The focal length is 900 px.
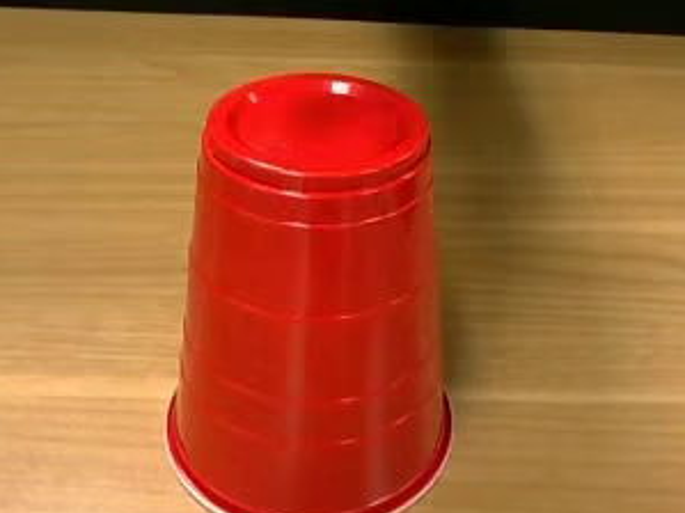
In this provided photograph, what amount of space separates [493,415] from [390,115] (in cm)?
12.2

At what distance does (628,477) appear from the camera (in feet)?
0.962

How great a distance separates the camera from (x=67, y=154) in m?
0.442

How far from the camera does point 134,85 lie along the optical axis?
20.00 inches

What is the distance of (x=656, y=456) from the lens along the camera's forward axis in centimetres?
30.0

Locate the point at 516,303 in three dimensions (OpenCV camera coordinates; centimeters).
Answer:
(7.0, 1.8, 36.2)

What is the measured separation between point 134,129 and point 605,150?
0.249 m

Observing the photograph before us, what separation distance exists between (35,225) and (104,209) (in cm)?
3.0

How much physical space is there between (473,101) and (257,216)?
31.3 centimetres

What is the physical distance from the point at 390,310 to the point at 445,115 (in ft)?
0.899

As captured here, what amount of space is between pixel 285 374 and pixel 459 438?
85 millimetres

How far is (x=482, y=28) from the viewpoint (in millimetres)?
603

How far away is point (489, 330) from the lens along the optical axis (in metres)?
0.348

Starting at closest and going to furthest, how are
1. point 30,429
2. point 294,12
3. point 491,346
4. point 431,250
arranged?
point 431,250 < point 30,429 < point 491,346 < point 294,12

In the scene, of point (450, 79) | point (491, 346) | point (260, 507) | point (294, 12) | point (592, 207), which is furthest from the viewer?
point (294, 12)

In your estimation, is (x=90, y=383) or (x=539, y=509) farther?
(x=90, y=383)

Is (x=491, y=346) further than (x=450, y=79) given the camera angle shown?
No

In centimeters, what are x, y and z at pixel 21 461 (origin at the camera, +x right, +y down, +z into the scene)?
(-10.0, 6.3, 28.9)

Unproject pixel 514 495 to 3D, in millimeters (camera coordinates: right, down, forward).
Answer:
(54, 74, 286)

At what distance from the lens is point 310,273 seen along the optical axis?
0.229 metres

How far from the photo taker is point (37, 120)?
47.0cm

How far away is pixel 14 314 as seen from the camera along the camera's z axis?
34.5cm

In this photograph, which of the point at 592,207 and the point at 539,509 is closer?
the point at 539,509
